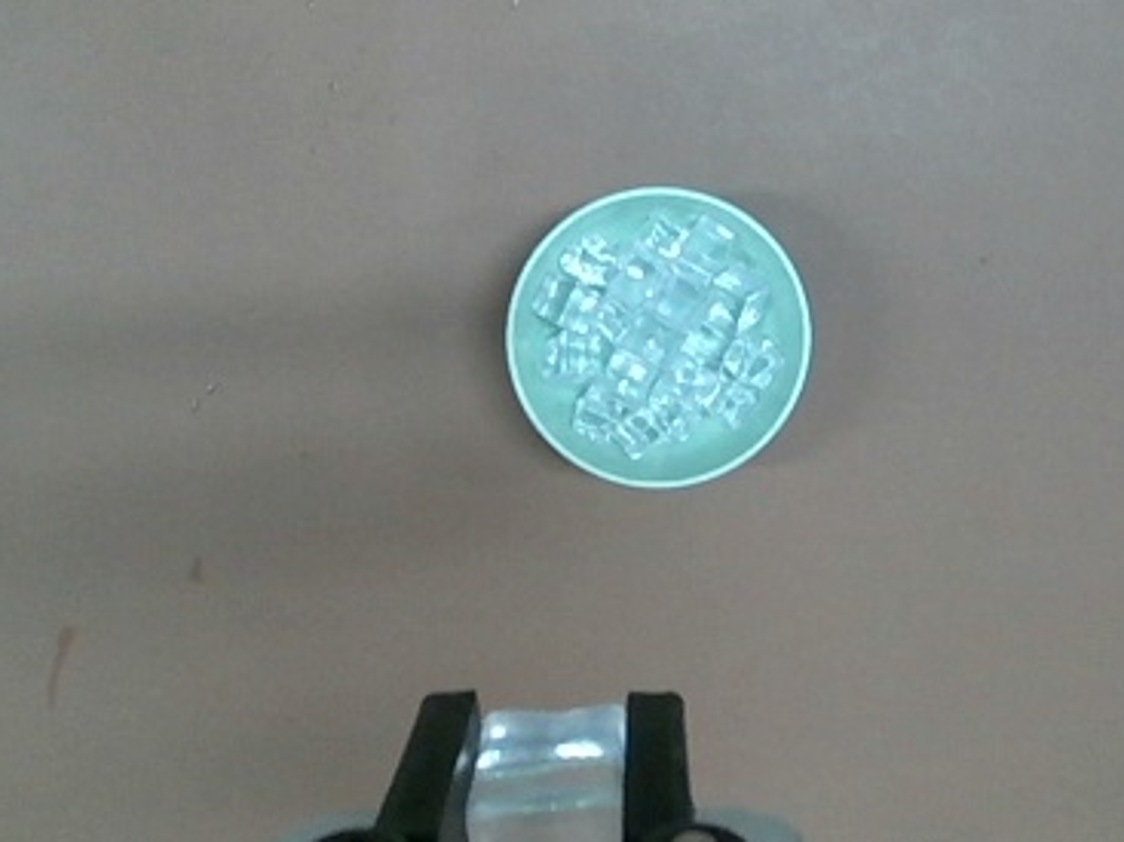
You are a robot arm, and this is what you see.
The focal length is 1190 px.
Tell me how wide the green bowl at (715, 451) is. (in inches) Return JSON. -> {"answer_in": 5.4}
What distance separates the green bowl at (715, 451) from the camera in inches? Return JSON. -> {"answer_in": 21.4}
